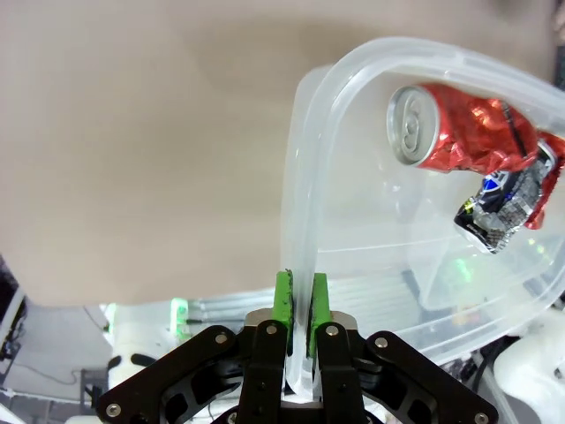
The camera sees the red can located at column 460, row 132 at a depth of 17 centimeters.
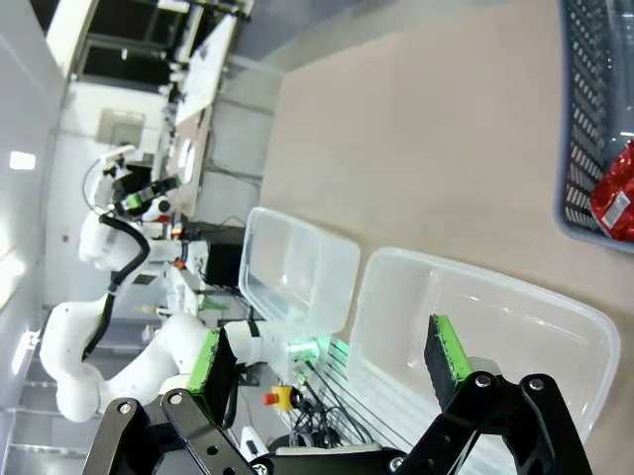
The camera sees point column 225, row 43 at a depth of 181 centimeters.
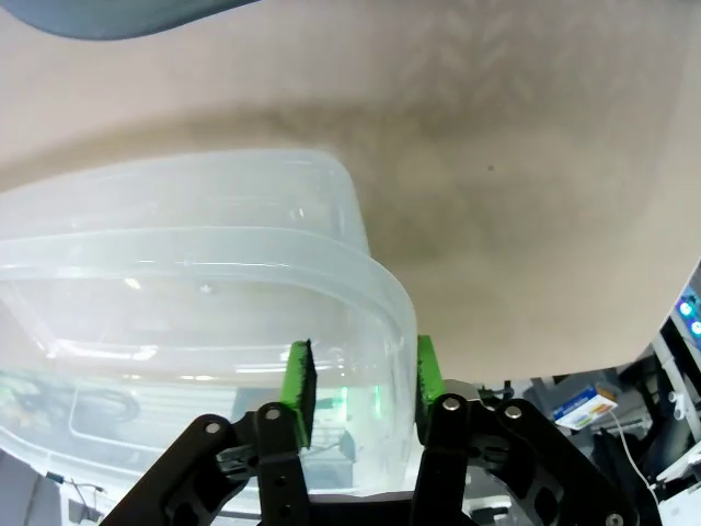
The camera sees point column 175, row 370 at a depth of 27 centimeters.
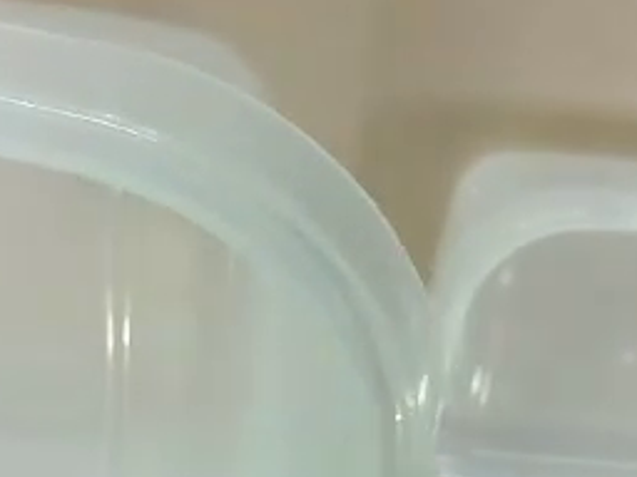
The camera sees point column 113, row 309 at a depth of 35 centimeters.
